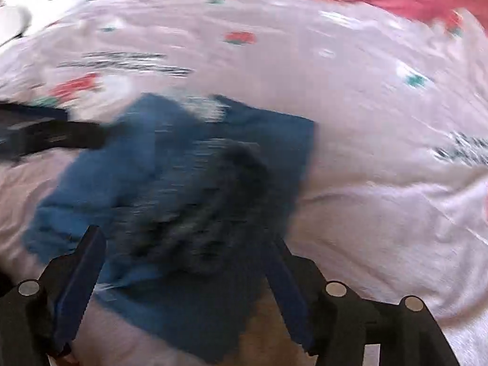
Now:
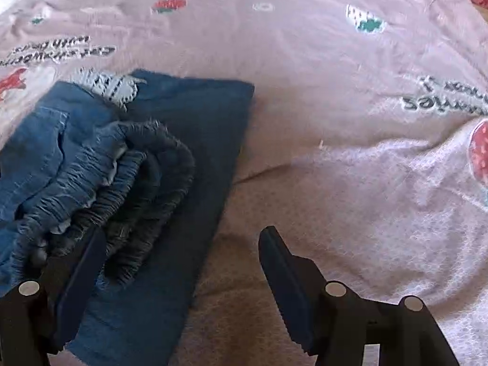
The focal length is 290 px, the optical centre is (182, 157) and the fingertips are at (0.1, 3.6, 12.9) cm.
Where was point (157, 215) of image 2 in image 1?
[242, 219]
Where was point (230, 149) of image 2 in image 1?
[297, 174]
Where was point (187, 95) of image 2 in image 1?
[264, 125]
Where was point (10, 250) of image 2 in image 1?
[104, 232]
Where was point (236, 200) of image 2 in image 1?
[300, 216]
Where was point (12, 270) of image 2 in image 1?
[106, 250]
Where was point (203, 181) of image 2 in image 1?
[277, 197]
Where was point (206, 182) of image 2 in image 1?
[280, 198]
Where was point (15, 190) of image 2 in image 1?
[111, 181]
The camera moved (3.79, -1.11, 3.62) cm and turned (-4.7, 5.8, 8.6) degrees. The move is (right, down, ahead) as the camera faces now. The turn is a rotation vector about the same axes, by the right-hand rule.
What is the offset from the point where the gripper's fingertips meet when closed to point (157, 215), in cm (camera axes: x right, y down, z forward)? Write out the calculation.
Same point in image 1: (242, 219)
Lens distortion: small
Without the rotation = (242, 219) rotated by (4.7, -5.8, -8.6) degrees = (218, 187)
Disparity in x = 218 - 157 = 61 px
Pixels from centre = 218 - 182 = 36 px
Depth = (focal length * move right - pixels from centre * move ahead) / disparity = (290 * 3.79 - 36 * 3.62) / 61 = (1099.1 - 130.32) / 61 = 968.78 / 61 = 15.9 cm
Right of the camera = (x - centre x) * depth / focal length = (157 - 182) * 15.9 / 290 = -1.4 cm
Down from the camera = (y - centre y) * depth / focal length = (215 - 157) * 15.9 / 290 = 3.2 cm
From the fingertips = (right, down, depth) - fingertips = (-1.4, 3.2, 15.9) - (0.1, 3.6, 12.9) = (-1.5, -0.4, 3.0) cm
Between the fingers? no
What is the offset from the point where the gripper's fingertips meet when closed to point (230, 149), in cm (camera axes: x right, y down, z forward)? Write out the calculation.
Same point in image 1: (297, 174)
Lens distortion: too large to triangulate
Depth by eye: about 19.2 cm
Right of the camera = (x - centre x) * depth / focal length = (230 - 182) * 19.2 / 290 = 3.2 cm
Down from the camera = (y - centre y) * depth / focal length = (149 - 157) * 19.2 / 290 = -0.5 cm
From the fingertips = (right, down, depth) - fingertips = (3.2, -0.5, 19.2) - (0.1, 3.6, 12.9) = (3.1, -4.1, 6.3) cm
Between the fingers? no
